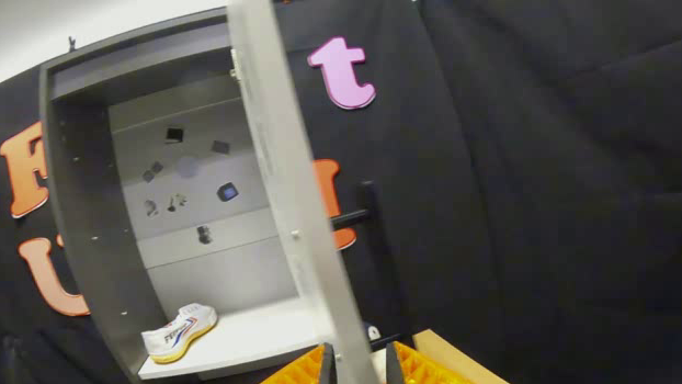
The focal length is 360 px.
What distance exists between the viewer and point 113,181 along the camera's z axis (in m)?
0.323

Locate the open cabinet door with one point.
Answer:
(288, 153)

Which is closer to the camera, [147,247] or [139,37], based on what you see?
[139,37]

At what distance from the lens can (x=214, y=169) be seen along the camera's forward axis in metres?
0.370

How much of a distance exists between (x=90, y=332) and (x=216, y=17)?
49.0cm

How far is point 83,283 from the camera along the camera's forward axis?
0.688ft

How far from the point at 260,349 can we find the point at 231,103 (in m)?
0.284

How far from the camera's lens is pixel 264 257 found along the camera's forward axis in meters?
0.375

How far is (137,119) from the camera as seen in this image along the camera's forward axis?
0.346m

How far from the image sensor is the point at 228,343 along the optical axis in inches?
10.38

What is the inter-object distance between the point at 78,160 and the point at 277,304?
0.257m

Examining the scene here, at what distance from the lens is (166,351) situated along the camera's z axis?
23.2cm

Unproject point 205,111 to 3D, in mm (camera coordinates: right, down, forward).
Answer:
(-148, -101, 365)

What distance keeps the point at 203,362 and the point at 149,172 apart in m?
0.234

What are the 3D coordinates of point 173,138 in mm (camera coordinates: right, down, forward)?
(-182, -67, 358)

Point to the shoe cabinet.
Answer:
(105, 227)

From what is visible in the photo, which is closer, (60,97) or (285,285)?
(60,97)

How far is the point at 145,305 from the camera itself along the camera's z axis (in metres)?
0.300

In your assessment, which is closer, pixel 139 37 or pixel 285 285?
pixel 139 37
